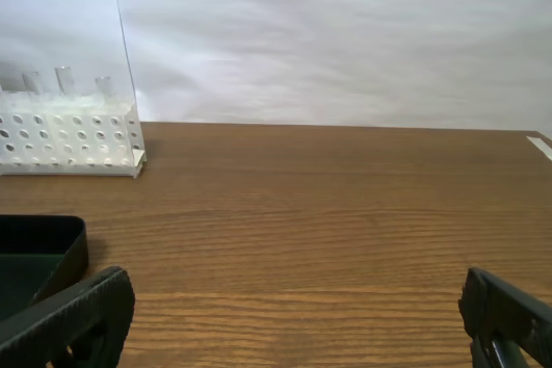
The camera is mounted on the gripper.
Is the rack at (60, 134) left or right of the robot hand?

Left.

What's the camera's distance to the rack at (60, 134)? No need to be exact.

About 42 centimetres.

